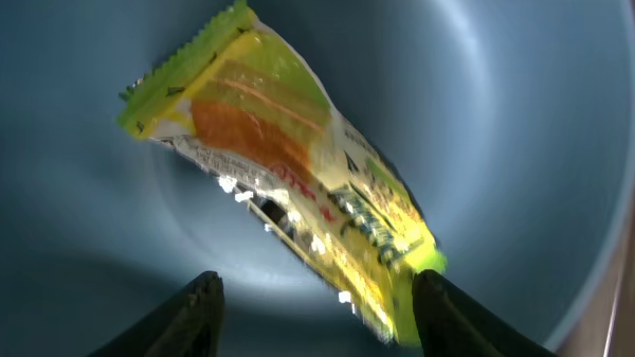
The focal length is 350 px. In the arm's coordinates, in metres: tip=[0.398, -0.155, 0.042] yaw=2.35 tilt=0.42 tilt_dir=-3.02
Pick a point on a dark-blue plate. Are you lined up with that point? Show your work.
Dark-blue plate: pixel (525, 102)
Spot straight below the gripper: (283, 235)
Error right in the picture: about 0.089 m
Error up in the picture: about 0.054 m
Picture right, in the arm's axes = (cos(yaw), sin(yaw)) = (cos(2.35), sin(2.35)) = (-0.703, 0.711)
Picture up, in the arm's axes = (-sin(yaw), cos(yaw)) = (-0.711, -0.703)
Move = error right * picture right + error up * picture up = 0.089 * (-0.703, 0.711) + 0.054 * (-0.711, -0.703) = (-0.101, 0.025) m
New position = tip + move = (0.398, -0.155) + (-0.101, 0.025) = (0.297, -0.130) m
Distance to move = sqrt((-0.101)^2 + 0.025^2) = 0.104 m
Lined up (within 0.02 m)? 0.104 >= 0.02, so no
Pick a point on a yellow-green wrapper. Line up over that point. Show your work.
Yellow-green wrapper: pixel (291, 177)
Spot straight below the gripper: (283, 235)
Error right in the picture: about -0.002 m
Error up in the picture: about 0.028 m
Picture right, in the arm's axes = (cos(yaw), sin(yaw)) = (cos(2.35), sin(2.35)) = (-0.703, 0.711)
Picture up, in the arm's axes = (-sin(yaw), cos(yaw)) = (-0.711, -0.703)
Move = error right * picture right + error up * picture up = -0.002 * (-0.703, 0.711) + 0.028 * (-0.711, -0.703) = (-0.019, -0.021) m
New position = tip + move = (0.398, -0.155) + (-0.019, -0.021) = (0.379, -0.176) m
Distance to move = sqrt((-0.019)^2 + (-0.021)^2) = 0.028 m
Lined up to begin with (within 0.02 m)? 0.028 >= 0.02, so no
